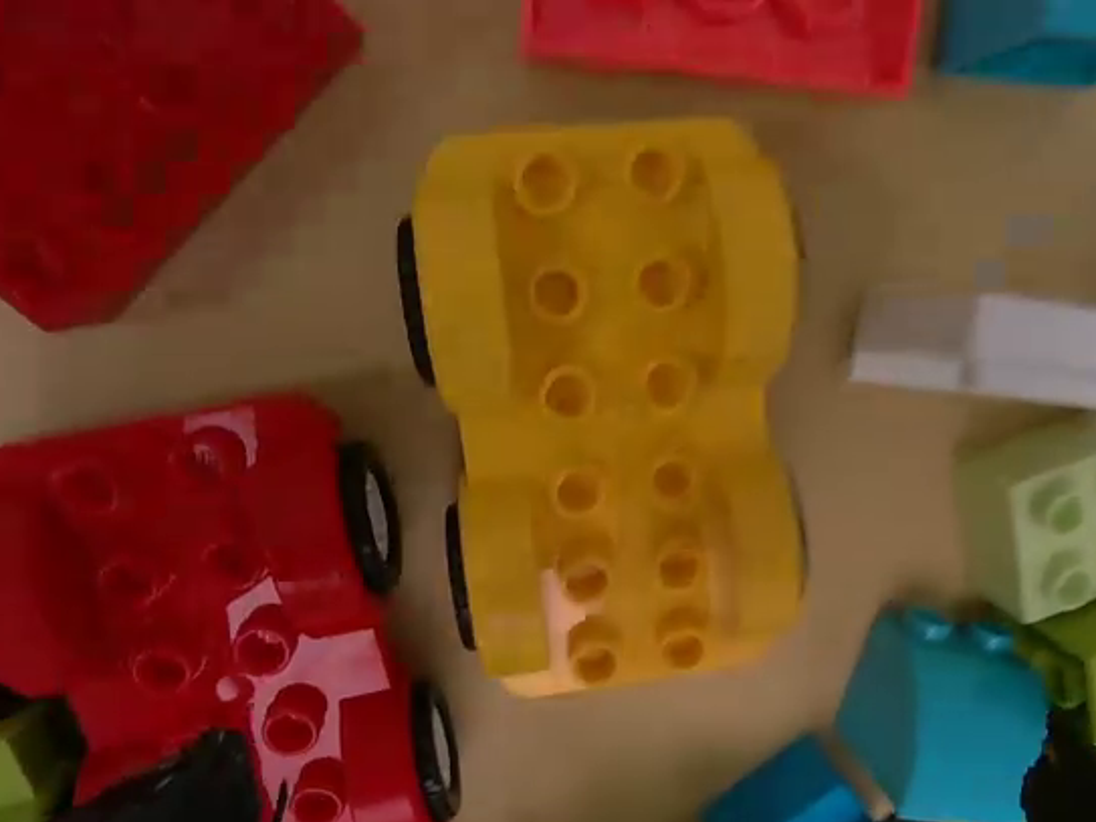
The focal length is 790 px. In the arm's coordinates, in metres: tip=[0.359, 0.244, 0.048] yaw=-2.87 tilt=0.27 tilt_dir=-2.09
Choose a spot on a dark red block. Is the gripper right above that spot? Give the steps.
Dark red block: at (136, 142)
Going straight down, the gripper lands at: (588, 624)
Offset right in the picture ≈ -0.062 m
Offset up in the picture ≈ 0.078 m
Picture right, in the arm's axes = (cos(yaw), sin(yaw)) = (cos(-2.87), sin(-2.87)) = (-0.963, -0.268)
Picture up, in the arm's axes = (-sin(yaw), cos(yaw)) = (0.268, -0.963)
Move = offset right · picture right + offset up · picture up = -0.062 · (-0.963, -0.268) + 0.078 · (0.268, -0.963) = (0.081, -0.058) m
New position = tip + move = (0.359, 0.244) + (0.081, -0.058) = (0.440, 0.186) m
Distance to move = √(0.081² + (-0.058)²) = 0.100 m
Lined up (within 0.02 m)? 0.100 ≥ 0.02, so no
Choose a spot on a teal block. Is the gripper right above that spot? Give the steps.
Teal block: at (943, 707)
Going straight down, the gripper lands at: (588, 624)
Offset right in the picture ≈ 0.073 m
Offset up in the picture ≈ -0.028 m
Picture right, in the arm's axes = (cos(yaw), sin(yaw)) = (cos(-2.87), sin(-2.87)) = (-0.963, -0.268)
Picture up, in the arm's axes = (-sin(yaw), cos(yaw)) = (0.268, -0.963)
Move = offset right · picture right + offset up · picture up = 0.073 · (-0.963, -0.268) + (-0.028) · (0.268, -0.963) = (-0.078, 0.007) m
New position = tip + move = (0.359, 0.244) + (-0.078, 0.007) = (0.281, 0.251) m
Distance to move = √((-0.078)² + 0.007²) = 0.078 m
Lined up (within 0.02 m)? 0.078 ≥ 0.02, so no
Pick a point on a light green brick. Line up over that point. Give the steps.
Light green brick: at (1062, 516)
Going straight down, the gripper lands at: (588, 624)
Offset right in the picture ≈ 0.095 m
Offset up in the picture ≈ 0.013 m
Picture right, in the arm's axes = (cos(yaw), sin(yaw)) = (cos(-2.87), sin(-2.87)) = (-0.963, -0.268)
Picture up, in the arm's axes = (-sin(yaw), cos(yaw)) = (0.268, -0.963)
Move = offset right · picture right + offset up · picture up = 0.095 · (-0.963, -0.268) + 0.013 · (0.268, -0.963) = (-0.088, -0.038) m
New position = tip + move = (0.359, 0.244) + (-0.088, -0.038) = (0.271, 0.206) m
Distance to move = √((-0.088)² + (-0.038)²) = 0.096 m
Lined up before the move (within 0.02 m)? 0.096 ≥ 0.02, so no
